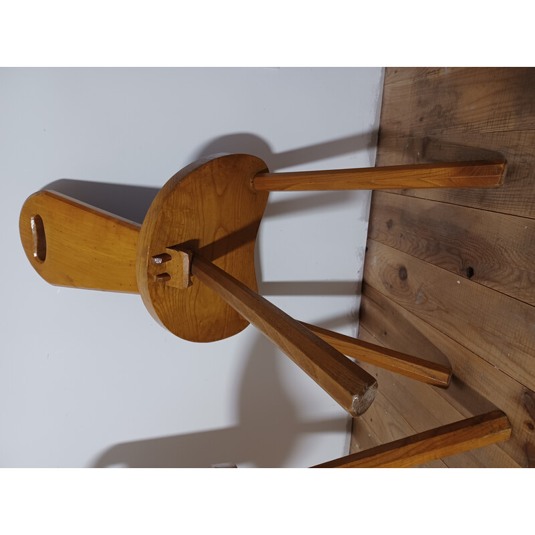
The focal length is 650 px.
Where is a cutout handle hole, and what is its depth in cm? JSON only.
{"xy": [39, 238], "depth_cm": 118.2}
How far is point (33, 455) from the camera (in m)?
1.333
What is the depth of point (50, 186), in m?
1.184
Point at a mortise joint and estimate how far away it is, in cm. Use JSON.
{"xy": [175, 267], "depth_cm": 101.1}
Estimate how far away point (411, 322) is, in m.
1.254
